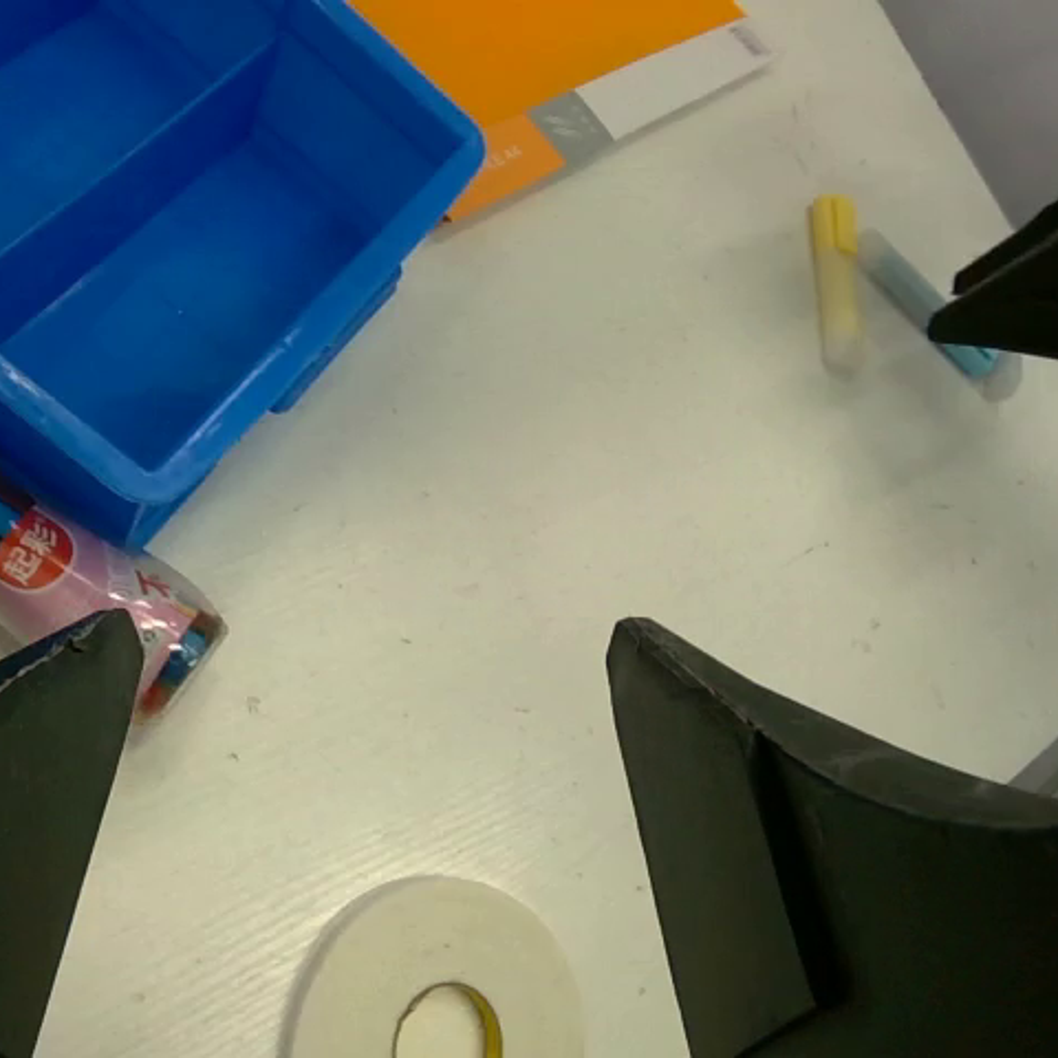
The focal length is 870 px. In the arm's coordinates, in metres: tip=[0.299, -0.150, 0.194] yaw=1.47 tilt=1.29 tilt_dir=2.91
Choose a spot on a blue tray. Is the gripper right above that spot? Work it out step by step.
Blue tray: at (95, 230)
Where the gripper would land: (191, 758)
Error right in the picture ≈ -0.058 m
Error up in the picture ≈ 0.178 m
Picture right, in the arm's axes = (cos(yaw), sin(yaw)) = (cos(1.47), sin(1.47)) = (0.101, 0.995)
Picture up, in the arm's axes = (-sin(yaw), cos(yaw)) = (-0.995, 0.101)
Move = error right · picture right + error up · picture up = -0.058 · (0.101, 0.995) + 0.178 · (-0.995, 0.101) = (-0.183, -0.040) m
Target = tip + move = (0.299, -0.150) + (-0.183, -0.040) = (0.116, -0.190) m
Distance to move = √((-0.183)² + (-0.040)²) = 0.187 m
Lined up (within 0.02 m)? 0.187 ≥ 0.02, so no
